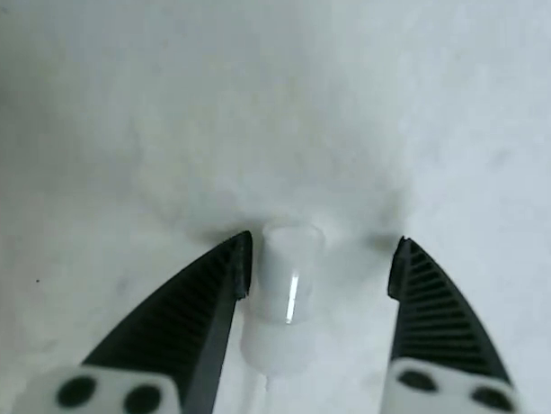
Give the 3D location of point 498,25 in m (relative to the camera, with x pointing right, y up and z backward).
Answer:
(0.067, 0.054, -0.121)

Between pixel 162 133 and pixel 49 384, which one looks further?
pixel 162 133

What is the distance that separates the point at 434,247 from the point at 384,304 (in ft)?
0.10

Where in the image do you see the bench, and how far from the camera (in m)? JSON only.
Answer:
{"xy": [122, 98], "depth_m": 0.127}

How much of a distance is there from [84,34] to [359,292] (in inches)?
4.94

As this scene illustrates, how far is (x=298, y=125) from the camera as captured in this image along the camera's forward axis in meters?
0.13

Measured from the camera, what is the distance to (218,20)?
0.12 meters

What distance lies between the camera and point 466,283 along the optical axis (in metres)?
0.15

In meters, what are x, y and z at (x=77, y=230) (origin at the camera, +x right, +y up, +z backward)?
(-0.070, -0.008, -0.145)

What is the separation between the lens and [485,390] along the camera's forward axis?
0.07 m

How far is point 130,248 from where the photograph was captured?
5.83 inches

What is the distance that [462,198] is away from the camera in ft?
0.47

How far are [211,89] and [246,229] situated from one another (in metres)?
0.05

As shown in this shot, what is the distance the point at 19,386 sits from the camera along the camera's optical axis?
173 millimetres

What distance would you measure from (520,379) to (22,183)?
8.16 inches

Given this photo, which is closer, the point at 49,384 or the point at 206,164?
the point at 49,384

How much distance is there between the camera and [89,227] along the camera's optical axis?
14.4 centimetres
